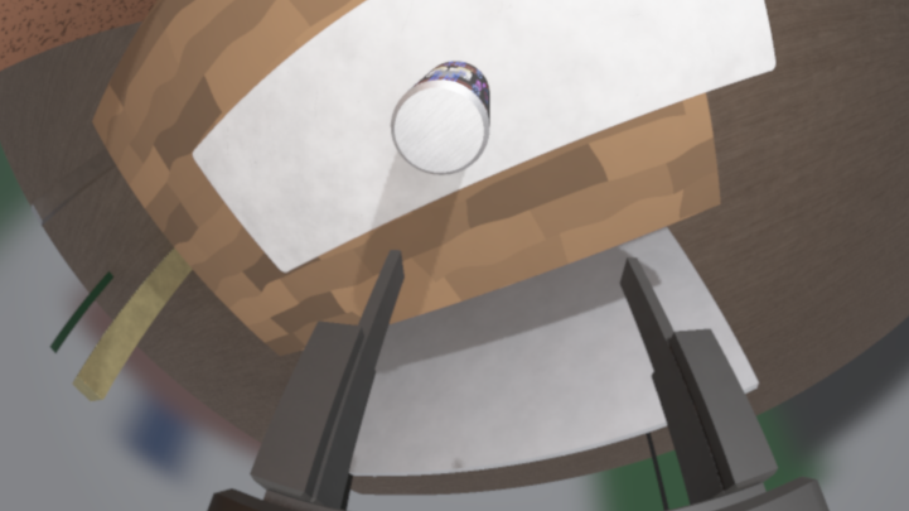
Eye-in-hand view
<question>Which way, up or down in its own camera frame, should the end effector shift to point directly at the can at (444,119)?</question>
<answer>Up</answer>
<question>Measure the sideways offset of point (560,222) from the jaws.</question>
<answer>Right 65mm</answer>
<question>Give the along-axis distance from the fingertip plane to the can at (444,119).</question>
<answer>~103mm</answer>
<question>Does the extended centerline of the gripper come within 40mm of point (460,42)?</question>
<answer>No</answer>
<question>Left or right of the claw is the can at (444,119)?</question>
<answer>Left</answer>
